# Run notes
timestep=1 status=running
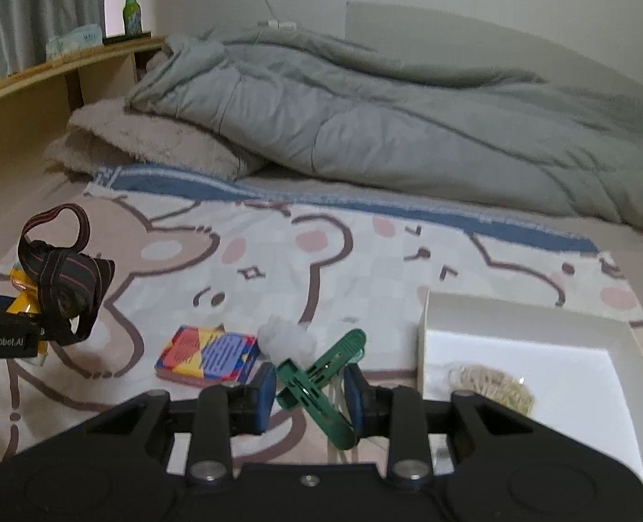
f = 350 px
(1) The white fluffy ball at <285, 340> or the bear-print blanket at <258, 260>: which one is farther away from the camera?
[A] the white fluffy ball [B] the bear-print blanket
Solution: [B] the bear-print blanket
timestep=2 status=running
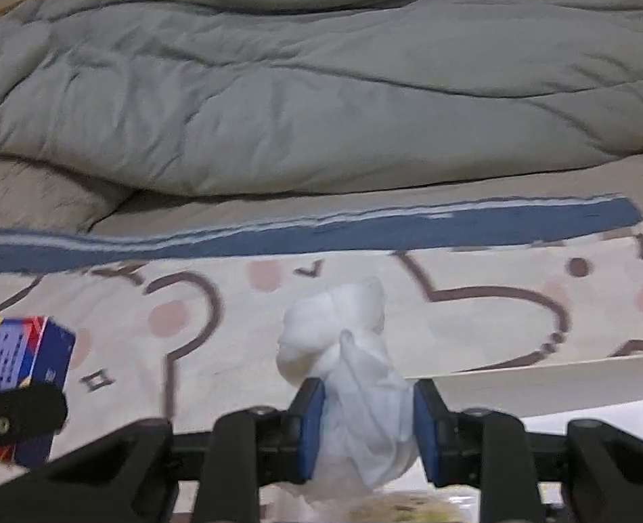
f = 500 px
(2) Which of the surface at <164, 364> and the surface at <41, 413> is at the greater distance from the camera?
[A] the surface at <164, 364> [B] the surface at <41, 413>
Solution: [A] the surface at <164, 364>
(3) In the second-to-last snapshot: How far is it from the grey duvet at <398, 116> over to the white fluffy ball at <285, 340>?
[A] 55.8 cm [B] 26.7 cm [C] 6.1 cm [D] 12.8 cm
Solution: [A] 55.8 cm
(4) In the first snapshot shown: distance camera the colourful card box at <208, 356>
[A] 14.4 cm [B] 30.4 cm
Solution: [B] 30.4 cm
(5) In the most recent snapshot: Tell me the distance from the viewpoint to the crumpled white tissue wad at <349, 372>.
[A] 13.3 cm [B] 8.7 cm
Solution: [A] 13.3 cm
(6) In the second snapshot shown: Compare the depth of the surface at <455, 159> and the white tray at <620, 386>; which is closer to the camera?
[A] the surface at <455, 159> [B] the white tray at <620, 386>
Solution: [B] the white tray at <620, 386>
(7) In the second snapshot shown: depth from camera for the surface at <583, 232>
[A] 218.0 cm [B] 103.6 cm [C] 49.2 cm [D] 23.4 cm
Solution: [C] 49.2 cm
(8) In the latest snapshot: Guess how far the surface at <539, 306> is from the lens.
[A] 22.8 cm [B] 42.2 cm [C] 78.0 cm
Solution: [B] 42.2 cm
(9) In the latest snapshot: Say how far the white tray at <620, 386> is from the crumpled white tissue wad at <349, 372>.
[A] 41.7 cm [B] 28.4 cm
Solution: [B] 28.4 cm
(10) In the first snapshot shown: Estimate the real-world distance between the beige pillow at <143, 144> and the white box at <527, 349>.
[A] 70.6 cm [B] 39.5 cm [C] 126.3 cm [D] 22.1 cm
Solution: [A] 70.6 cm
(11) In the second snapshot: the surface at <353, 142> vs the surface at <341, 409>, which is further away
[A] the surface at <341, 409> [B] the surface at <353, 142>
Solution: [B] the surface at <353, 142>
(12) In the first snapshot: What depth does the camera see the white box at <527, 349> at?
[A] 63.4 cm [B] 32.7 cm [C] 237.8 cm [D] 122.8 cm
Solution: [B] 32.7 cm
